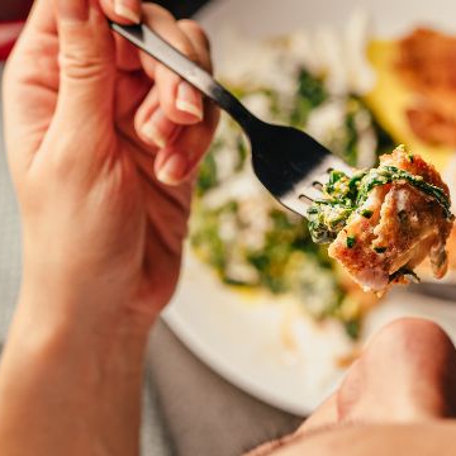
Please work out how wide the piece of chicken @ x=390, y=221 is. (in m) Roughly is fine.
around 0.05 metres
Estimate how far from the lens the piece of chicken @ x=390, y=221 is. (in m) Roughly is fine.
around 0.40 metres
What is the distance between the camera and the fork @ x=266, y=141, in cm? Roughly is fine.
around 44 centimetres
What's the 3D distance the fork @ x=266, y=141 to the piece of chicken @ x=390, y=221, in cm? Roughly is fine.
around 7 centimetres
